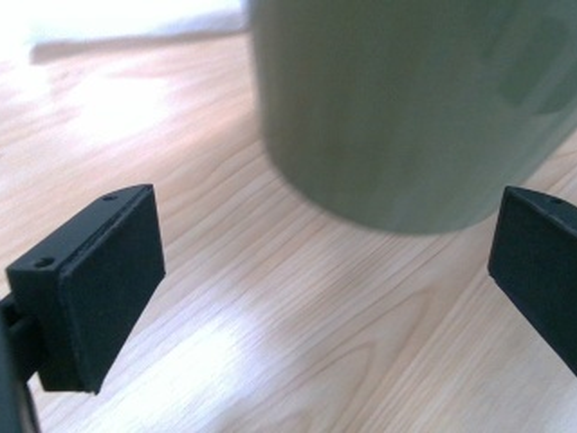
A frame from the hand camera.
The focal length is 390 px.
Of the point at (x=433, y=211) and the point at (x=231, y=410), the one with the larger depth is the point at (x=433, y=211).
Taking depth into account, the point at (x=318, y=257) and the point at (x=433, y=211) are 2.3 in apart.
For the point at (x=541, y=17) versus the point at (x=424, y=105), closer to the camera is the point at (x=541, y=17).
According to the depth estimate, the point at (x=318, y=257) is 7.5 in from the camera.
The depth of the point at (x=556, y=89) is 5.0 in.
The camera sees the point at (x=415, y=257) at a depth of 7.6 in.
